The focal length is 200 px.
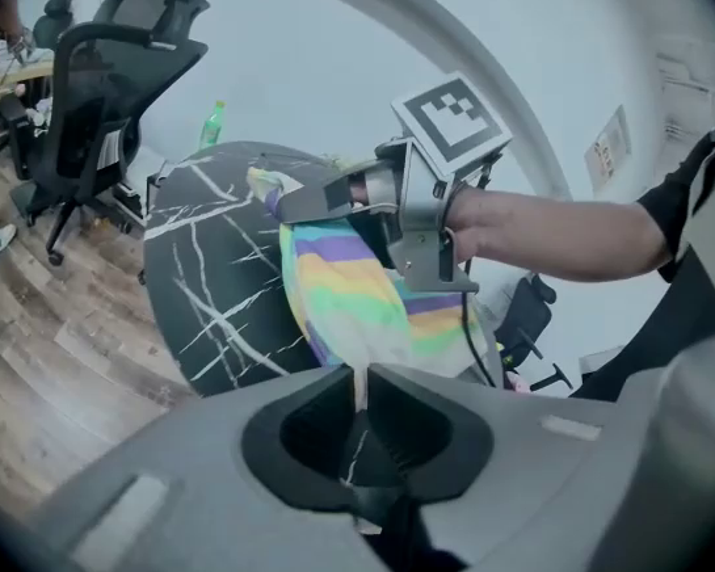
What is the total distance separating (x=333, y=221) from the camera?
0.160 meters

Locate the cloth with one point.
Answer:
(350, 298)

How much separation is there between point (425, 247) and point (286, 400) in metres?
0.127

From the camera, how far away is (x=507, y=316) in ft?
4.046

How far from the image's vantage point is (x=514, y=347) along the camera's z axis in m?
0.959

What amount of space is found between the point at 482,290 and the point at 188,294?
69.85 inches

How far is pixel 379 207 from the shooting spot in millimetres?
139

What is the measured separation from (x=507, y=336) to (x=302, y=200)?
1.628 metres

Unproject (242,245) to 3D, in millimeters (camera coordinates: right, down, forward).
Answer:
(-125, -41, 193)

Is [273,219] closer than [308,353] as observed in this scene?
No

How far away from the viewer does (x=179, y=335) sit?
11.2 centimetres

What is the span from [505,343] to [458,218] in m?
1.548

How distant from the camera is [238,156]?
29.1cm

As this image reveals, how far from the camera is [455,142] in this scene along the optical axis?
0.325 ft

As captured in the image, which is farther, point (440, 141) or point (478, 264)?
point (478, 264)

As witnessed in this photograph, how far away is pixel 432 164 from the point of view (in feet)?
0.345

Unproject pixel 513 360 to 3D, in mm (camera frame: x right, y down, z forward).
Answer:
(1189, 593, 1261)

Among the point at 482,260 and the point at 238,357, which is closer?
the point at 238,357
